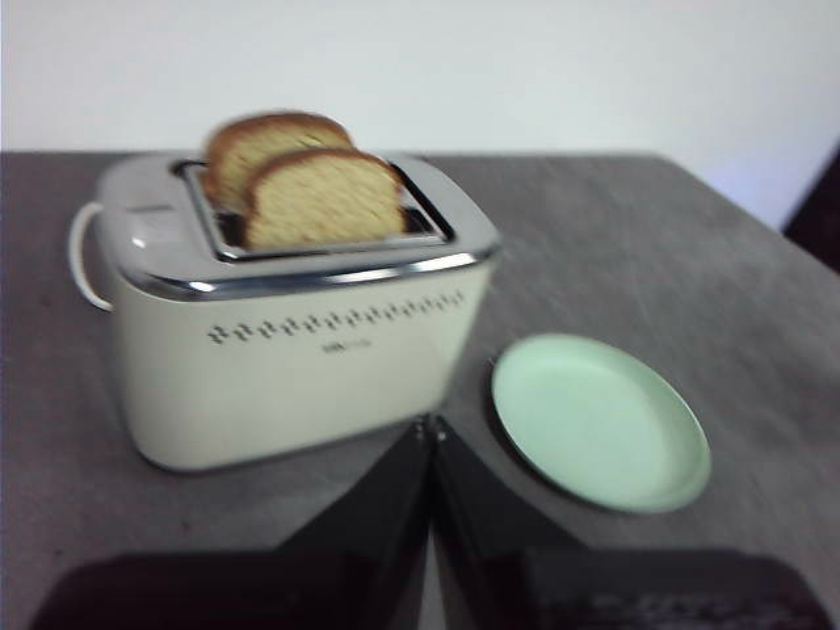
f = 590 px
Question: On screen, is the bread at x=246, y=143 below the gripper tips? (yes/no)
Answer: No.

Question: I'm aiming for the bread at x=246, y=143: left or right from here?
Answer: The bread at x=246, y=143? left.

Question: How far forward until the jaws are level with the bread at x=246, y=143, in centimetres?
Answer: That'd be 27.4 cm.

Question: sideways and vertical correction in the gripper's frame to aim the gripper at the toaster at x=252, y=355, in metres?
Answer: Shift 0.105 m to the left and 0.074 m down.

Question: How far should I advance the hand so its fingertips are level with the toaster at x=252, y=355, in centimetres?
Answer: Approximately 20.9 cm.

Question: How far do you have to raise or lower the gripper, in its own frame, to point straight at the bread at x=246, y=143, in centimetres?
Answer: In the gripper's own frame, the vertical correction needed to align with the bread at x=246, y=143 is 4.2 cm up.

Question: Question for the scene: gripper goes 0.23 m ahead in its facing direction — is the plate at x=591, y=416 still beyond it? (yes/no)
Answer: yes

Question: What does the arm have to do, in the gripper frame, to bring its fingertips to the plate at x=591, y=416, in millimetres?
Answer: In the end effector's own frame, reaching the plate at x=591, y=416 takes a move of 148 mm to the right, 207 mm down and 366 mm forward.

